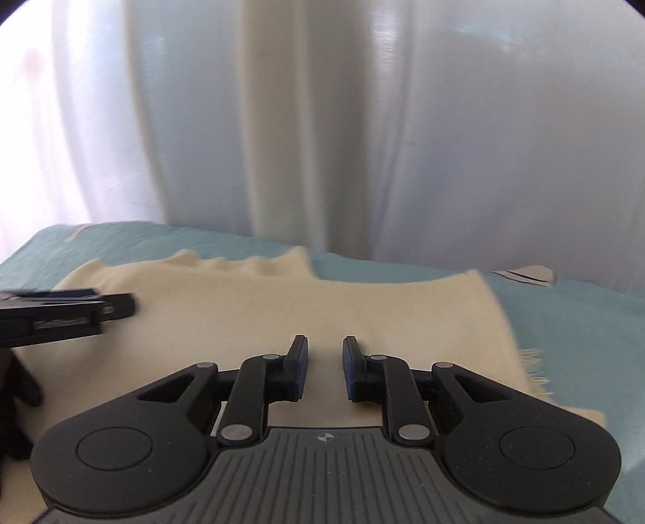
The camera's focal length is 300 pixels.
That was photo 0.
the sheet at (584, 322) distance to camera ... 0.17 m.
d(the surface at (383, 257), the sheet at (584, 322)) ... 0.24 m.
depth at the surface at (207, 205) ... 0.35 m.
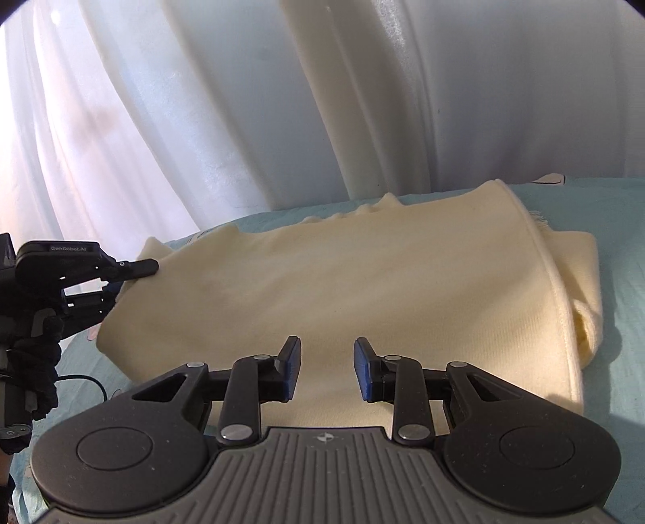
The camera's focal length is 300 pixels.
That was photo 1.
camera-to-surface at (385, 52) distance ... 0.31 m.
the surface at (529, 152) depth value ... 0.34 m.
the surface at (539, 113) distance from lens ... 0.30 m.
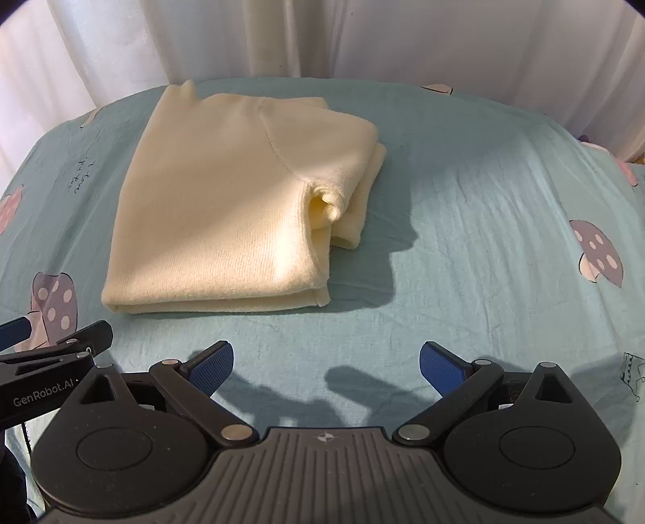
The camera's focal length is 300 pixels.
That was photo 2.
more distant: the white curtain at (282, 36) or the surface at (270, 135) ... The white curtain at (282, 36).
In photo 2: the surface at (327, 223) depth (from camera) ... 0.21 m.
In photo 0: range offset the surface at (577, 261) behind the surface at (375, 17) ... 0.09 m.
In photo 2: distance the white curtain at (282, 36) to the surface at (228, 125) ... 0.22 m.
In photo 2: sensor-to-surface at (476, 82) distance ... 0.42 m.
